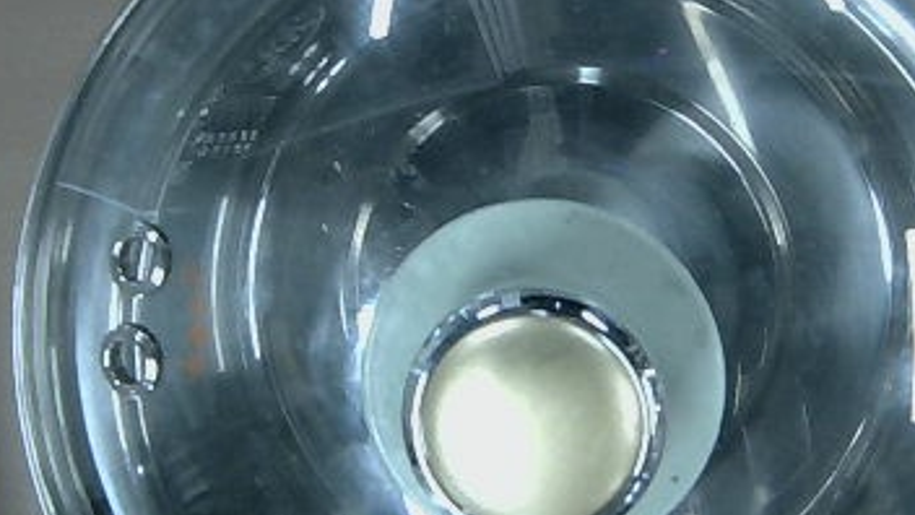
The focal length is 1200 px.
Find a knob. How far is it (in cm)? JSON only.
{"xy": [536, 427], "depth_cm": 20.0}
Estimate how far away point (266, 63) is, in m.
0.294
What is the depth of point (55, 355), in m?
0.274
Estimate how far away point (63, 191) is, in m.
0.273
